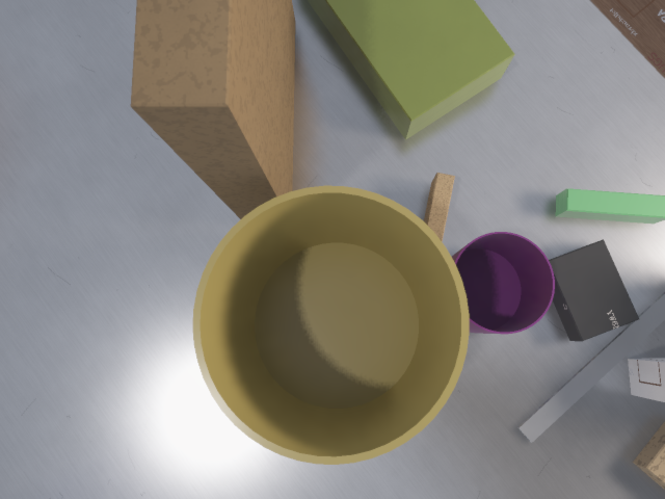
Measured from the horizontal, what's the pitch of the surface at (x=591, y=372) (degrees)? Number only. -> 0
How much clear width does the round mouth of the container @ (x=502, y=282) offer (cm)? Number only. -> 6
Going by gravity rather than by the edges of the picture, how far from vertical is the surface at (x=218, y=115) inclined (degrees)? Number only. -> 0
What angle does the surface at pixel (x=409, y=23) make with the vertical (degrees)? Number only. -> 90
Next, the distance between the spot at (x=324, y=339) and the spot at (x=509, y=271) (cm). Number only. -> 13
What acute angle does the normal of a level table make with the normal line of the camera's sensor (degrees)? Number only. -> 8
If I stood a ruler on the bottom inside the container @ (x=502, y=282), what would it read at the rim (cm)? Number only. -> 6
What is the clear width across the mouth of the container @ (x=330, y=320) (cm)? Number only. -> 12
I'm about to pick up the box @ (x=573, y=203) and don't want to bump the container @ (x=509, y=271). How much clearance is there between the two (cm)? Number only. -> 5
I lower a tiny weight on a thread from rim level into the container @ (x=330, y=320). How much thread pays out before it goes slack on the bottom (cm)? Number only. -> 13
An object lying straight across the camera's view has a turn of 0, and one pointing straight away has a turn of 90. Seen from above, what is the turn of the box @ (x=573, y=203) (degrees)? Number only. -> 5
